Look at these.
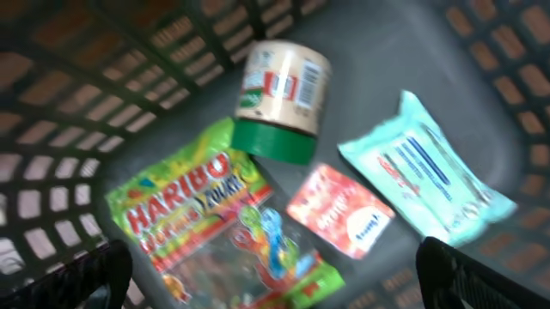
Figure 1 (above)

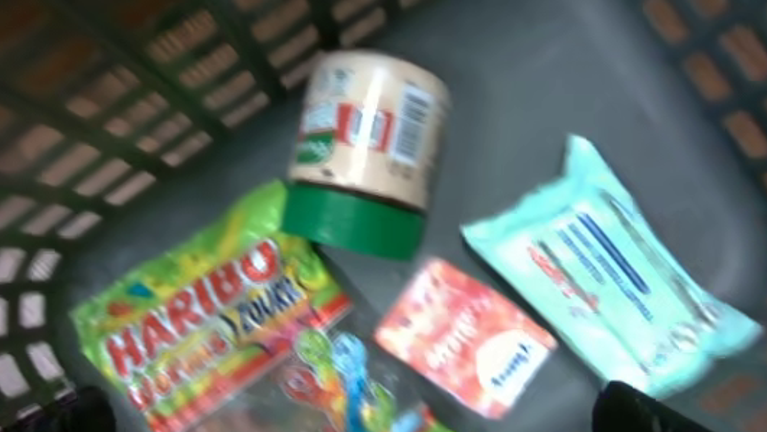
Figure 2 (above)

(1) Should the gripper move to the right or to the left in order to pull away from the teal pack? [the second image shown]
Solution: left
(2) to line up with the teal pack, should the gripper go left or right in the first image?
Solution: right
